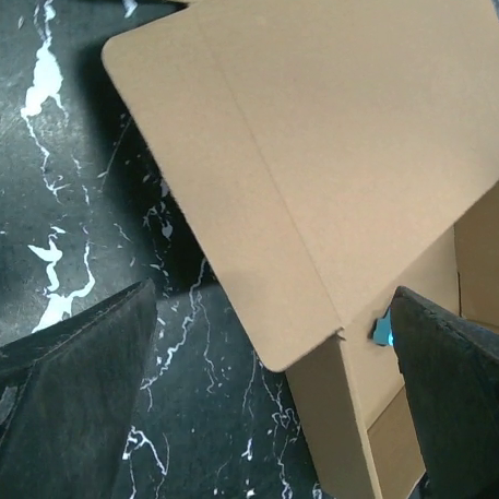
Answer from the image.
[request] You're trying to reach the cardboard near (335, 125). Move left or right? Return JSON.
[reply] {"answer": "right"}
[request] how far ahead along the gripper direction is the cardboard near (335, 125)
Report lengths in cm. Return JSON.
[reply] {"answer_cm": 12.7}
